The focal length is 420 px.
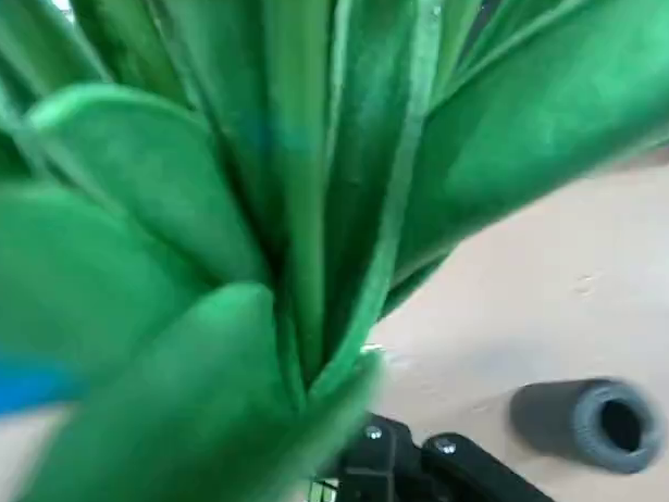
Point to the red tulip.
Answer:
(259, 226)

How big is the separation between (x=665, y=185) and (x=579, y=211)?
0.166 metres

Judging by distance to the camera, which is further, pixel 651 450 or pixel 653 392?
pixel 653 392

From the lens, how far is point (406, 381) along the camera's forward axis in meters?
0.631

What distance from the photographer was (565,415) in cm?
43.0

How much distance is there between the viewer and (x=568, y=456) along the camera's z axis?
43.8cm

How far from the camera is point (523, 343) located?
645mm

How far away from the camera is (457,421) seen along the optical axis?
0.609 m

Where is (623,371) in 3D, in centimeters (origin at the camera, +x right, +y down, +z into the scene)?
(43.6, 18.1, 62.5)

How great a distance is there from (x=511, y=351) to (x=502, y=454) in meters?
0.149

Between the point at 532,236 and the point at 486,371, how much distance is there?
242 mm

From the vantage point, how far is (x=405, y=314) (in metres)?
0.666

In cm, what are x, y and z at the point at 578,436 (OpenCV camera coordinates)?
(24.3, 18.5, 41.4)

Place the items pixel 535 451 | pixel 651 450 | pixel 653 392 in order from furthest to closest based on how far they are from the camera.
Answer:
pixel 653 392 → pixel 535 451 → pixel 651 450

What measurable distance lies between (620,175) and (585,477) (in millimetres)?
504

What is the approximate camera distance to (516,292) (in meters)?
0.673

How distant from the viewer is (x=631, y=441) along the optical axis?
41.8 centimetres

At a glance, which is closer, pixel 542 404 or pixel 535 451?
pixel 542 404
